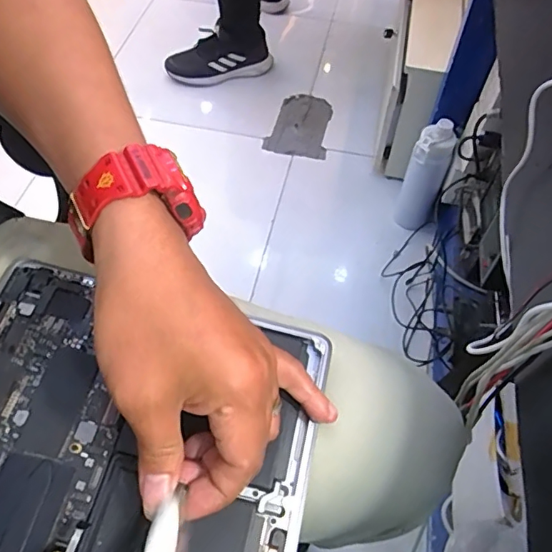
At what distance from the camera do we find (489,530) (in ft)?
1.76

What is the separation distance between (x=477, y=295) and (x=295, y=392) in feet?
2.45

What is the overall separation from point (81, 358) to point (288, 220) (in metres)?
1.10

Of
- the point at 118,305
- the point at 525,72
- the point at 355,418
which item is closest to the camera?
the point at 118,305

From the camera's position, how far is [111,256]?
0.24 metres

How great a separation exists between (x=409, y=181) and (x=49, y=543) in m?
1.03

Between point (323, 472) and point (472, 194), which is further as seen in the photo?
point (472, 194)

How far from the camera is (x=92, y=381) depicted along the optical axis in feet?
0.97

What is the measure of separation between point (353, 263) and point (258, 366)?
3.423 feet

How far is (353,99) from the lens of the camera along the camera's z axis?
5.161 ft

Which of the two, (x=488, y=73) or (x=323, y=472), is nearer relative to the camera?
(x=323, y=472)

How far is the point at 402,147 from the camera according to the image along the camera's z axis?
123.0 cm

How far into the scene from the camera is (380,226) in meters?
1.25

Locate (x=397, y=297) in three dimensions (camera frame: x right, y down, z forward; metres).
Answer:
(0.271, 0.048, 1.123)

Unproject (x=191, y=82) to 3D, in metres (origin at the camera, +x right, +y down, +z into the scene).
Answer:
(-0.256, -0.587, 1.542)

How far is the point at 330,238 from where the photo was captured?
131.1 cm

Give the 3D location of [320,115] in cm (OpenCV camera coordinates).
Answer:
(12.9, -46.1, 145.1)

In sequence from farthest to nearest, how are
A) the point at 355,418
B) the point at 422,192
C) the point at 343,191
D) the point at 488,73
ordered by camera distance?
1. the point at 343,191
2. the point at 422,192
3. the point at 488,73
4. the point at 355,418

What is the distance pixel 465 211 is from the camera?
1.04 m

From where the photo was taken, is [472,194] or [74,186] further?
[472,194]

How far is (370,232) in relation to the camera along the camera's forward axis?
1254 mm

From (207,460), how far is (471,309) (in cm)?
74.9

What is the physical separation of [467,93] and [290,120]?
21.87 inches
